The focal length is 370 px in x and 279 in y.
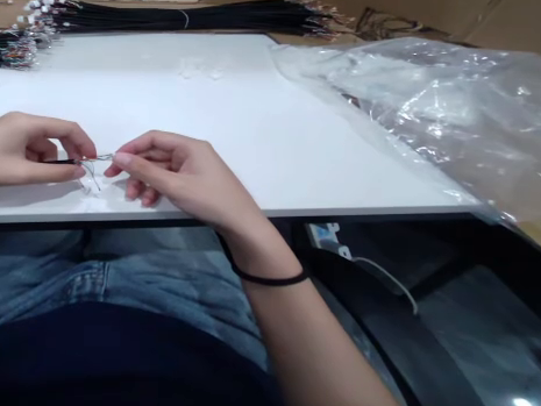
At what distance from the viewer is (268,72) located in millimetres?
517

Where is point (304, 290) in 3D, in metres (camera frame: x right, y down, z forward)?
(0.016, 0.073, 0.310)

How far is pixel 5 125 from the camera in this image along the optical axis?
7.94 inches

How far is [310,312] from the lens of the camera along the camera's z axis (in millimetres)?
311

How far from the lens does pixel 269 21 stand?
0.633 meters

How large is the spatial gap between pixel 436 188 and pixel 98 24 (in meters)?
0.492

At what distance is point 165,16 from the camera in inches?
20.26

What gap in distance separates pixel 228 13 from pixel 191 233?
0.510 metres

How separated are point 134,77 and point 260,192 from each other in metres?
0.242

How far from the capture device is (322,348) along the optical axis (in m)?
0.319

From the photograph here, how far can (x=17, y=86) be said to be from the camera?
13.17 inches

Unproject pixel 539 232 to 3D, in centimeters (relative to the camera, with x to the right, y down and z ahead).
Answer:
(19.8, 1.8, 43.0)

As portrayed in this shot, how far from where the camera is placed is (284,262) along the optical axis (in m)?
0.297

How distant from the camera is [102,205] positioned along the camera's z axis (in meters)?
0.282

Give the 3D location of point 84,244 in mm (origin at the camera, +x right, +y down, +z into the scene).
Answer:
(-205, 75, 421)
